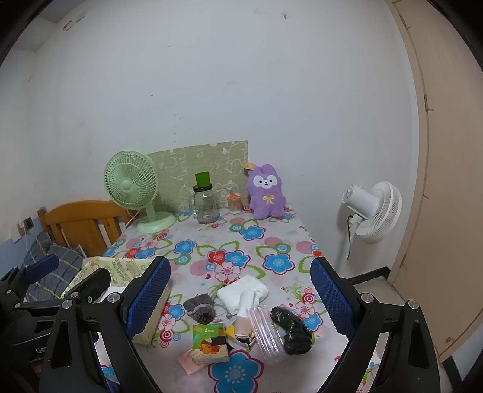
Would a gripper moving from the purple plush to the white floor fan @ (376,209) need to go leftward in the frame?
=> no
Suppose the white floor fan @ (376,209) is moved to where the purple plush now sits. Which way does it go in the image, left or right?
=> left
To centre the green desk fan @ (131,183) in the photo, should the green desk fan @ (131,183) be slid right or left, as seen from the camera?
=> right
